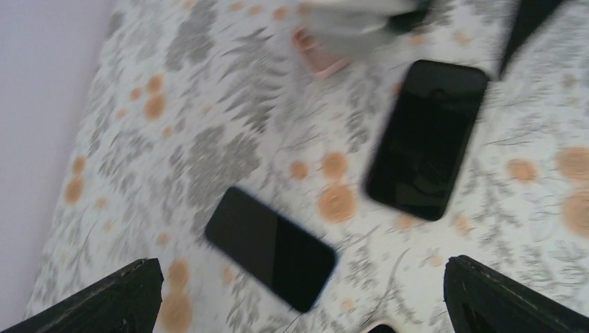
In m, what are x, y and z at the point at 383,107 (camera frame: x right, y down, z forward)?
(0.092, -0.061, 0.314)

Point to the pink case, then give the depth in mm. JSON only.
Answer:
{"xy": [316, 60], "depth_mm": 356}

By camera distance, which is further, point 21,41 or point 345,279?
point 21,41

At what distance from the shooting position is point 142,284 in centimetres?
8.4

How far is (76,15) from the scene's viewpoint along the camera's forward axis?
1.615 feet

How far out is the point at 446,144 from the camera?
275mm

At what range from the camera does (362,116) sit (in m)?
0.320

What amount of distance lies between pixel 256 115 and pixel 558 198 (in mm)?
303

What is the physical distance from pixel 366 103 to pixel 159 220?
11.38 inches

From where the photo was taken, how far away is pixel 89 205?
43.2 centimetres

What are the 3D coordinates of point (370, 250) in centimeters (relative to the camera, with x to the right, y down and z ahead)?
(7.0, 7.9, 28.2)

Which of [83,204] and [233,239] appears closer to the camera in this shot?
[233,239]

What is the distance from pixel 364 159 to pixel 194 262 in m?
0.224

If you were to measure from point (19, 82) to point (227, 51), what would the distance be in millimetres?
298

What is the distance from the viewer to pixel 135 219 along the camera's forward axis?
1.293 feet

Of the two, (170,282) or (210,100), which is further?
(210,100)

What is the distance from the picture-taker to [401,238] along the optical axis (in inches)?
10.81

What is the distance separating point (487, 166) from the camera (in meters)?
0.265
